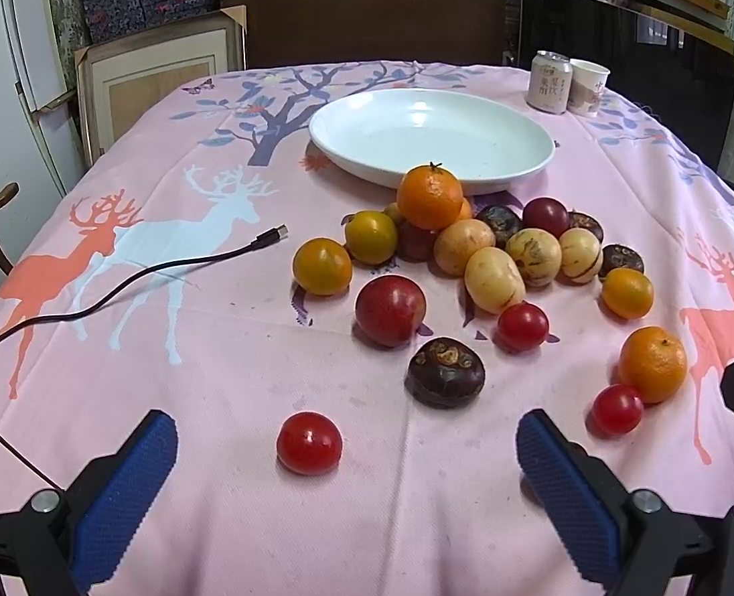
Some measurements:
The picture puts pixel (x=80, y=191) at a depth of 37.0 cm.
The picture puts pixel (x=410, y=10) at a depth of 104.6 cm.
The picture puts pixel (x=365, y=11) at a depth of 105.0 cm.
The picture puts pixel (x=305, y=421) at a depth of 18.4 cm.
